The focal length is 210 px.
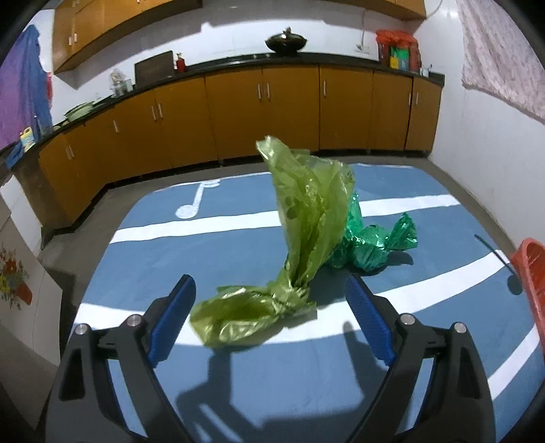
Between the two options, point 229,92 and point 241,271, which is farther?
point 229,92

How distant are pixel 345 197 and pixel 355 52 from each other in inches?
83.76

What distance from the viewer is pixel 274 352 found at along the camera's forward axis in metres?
0.132

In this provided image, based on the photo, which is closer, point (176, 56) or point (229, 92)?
point (229, 92)

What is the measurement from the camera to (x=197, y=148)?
1382mm

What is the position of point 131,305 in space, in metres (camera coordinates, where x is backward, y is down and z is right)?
(-0.163, 0.082, -0.139)

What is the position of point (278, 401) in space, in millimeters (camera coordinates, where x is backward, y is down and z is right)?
(-103, 120, 5)

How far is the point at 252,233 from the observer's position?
233mm

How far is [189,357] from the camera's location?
12.8cm

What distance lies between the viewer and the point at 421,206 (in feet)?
0.794

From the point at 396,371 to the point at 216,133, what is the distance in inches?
59.43

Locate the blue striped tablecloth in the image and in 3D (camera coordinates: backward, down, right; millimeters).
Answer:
[153, 215], at (-276, -11, -174)

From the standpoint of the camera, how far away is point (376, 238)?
163 mm

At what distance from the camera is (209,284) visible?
183mm

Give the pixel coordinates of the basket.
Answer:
[531, 273]

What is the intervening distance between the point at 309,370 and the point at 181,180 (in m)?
1.547

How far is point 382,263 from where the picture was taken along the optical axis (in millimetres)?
170

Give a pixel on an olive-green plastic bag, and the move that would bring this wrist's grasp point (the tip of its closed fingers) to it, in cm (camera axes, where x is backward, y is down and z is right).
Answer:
(307, 232), offset (0.3, -2.9, 2.2)

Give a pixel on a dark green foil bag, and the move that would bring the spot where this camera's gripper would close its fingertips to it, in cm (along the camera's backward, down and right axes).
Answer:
(371,239), offset (-3.3, -2.1, 8.5)

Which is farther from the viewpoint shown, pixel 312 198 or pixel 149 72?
pixel 149 72

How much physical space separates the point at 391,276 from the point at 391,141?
1.695m
